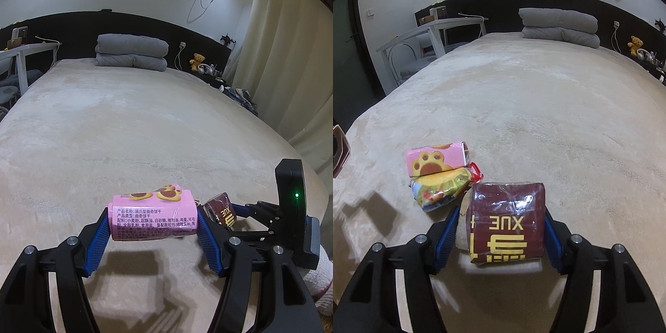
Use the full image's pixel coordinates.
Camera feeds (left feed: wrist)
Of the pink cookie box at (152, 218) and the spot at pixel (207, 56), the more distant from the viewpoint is the spot at pixel (207, 56).
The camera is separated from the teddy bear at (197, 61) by 166.4 centimetres.
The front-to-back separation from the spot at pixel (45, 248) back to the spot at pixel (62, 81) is 42.4 centimetres.
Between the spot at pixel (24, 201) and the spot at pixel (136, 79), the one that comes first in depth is the spot at pixel (24, 201).
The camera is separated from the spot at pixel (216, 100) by 89.2 centimetres.
